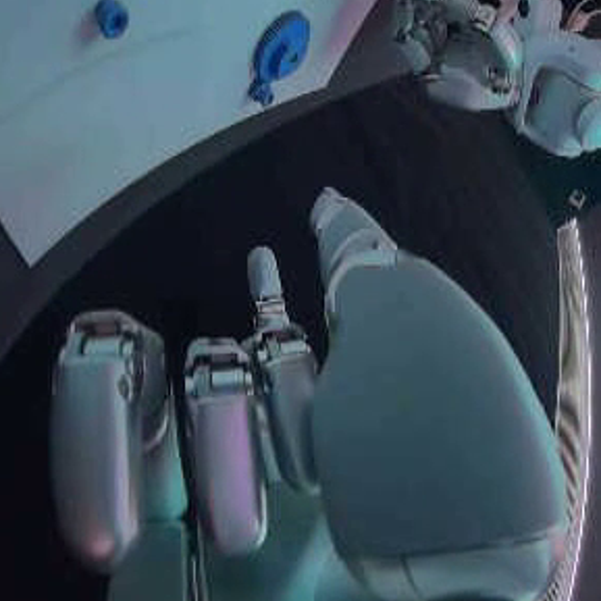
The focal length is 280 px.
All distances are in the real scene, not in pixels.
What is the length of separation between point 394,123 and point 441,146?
341 mm

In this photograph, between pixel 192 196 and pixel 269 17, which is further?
pixel 192 196

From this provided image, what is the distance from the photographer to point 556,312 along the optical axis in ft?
4.901

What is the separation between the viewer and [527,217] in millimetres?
1598

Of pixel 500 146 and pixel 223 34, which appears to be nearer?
pixel 223 34

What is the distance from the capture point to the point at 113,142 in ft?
0.532

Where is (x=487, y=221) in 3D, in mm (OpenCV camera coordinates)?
(988, -351, 1265)

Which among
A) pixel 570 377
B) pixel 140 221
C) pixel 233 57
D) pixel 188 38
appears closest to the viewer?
pixel 188 38

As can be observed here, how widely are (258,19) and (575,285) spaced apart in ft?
8.348

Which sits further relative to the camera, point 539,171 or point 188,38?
point 539,171

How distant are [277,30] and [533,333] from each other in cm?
173.9

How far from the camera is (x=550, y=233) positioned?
1.826m

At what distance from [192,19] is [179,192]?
0.181 metres

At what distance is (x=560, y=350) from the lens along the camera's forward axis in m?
1.329

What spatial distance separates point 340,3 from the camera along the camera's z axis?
0.223 meters

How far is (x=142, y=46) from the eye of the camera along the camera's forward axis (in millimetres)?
126

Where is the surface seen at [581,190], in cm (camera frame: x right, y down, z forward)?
(268.4, -91.0, 177.1)

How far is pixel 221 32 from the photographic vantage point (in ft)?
0.539

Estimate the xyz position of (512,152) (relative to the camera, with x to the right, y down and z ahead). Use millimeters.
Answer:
(1762, -1039, 1824)

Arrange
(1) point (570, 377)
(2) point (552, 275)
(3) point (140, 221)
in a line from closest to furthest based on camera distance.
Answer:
(3) point (140, 221) → (1) point (570, 377) → (2) point (552, 275)

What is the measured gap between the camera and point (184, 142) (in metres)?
0.232

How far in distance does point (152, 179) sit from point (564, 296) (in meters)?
2.514

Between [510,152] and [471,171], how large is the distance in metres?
1.002
